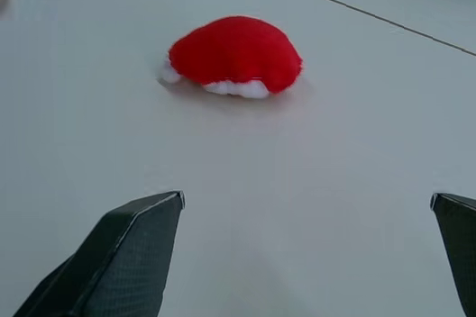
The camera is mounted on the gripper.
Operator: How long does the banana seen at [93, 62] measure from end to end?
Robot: not in view
